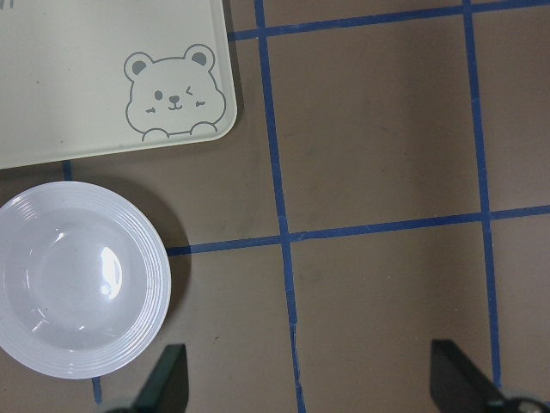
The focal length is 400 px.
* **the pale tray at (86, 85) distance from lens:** 46.1 cm
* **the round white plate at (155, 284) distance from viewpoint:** 45.1 cm
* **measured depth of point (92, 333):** 47.1 cm
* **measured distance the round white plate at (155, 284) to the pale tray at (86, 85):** 24.2 cm
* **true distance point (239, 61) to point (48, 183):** 25.2 cm
